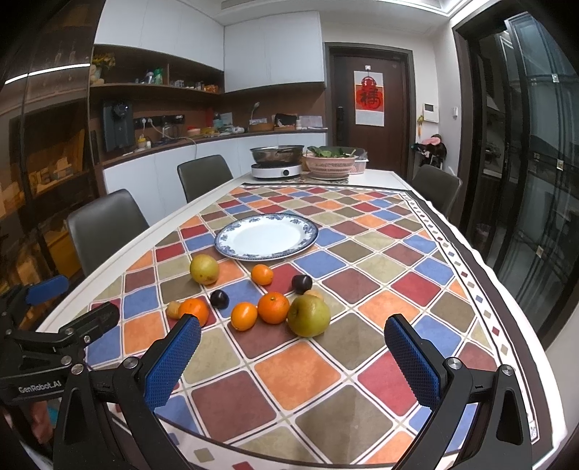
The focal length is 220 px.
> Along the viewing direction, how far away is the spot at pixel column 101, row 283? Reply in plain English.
The spot at pixel column 101, row 283 is at a depth of 33.6 cm.
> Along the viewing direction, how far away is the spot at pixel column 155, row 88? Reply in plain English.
The spot at pixel column 155, row 88 is at a depth of 109.0 cm.
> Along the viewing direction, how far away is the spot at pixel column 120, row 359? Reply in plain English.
The spot at pixel column 120, row 359 is at a depth of 19.8 cm.
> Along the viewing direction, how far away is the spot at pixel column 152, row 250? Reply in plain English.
The spot at pixel column 152, row 250 is at a depth of 45.1 cm.
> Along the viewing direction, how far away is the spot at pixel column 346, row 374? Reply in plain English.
The spot at pixel column 346, row 374 is at a depth of 20.0 cm.
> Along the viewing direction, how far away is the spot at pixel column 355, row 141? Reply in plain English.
The spot at pixel column 355, row 141 is at a depth of 223.9 cm.
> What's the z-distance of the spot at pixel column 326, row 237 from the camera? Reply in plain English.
The distance from the camera to the spot at pixel column 326, row 237 is 46.6 cm.
